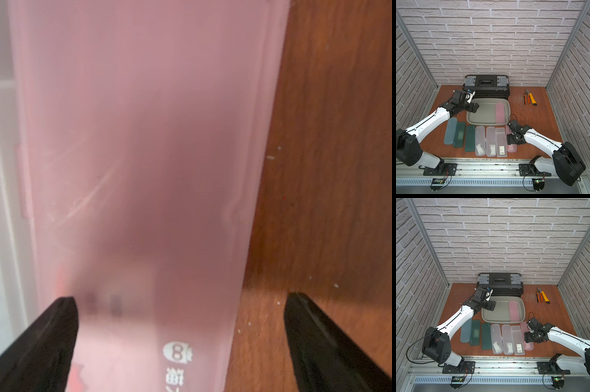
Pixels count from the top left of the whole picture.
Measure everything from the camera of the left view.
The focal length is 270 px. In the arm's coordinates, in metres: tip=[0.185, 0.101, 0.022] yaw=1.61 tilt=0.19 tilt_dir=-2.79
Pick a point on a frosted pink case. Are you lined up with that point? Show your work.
Frosted pink case: pixel (144, 110)
Spot straight below the gripper: (190, 286)
Offset right in the image ≈ -0.014 m
Offset up in the image ≈ 0.066 m
Image right, in the arm's axes = (cos(yaw), sin(yaw)) = (cos(1.61), sin(1.61)) = (-0.039, 0.999)
Image up, in the arm's axes = (-sin(yaw), cos(yaw)) = (-0.999, -0.039)
Move = offset right × image right + offset up × image up = -0.014 × (-0.039, 0.999) + 0.066 × (-0.999, -0.039) = (-0.065, -0.017) m
Target = tip + move = (0.185, 0.101) + (-0.065, -0.017) = (0.120, 0.084) m
Length of the move = √((-0.065)² + (-0.017)²) = 0.067 m
Lined up (within 0.02 m)? 0.067 ≥ 0.02, so no
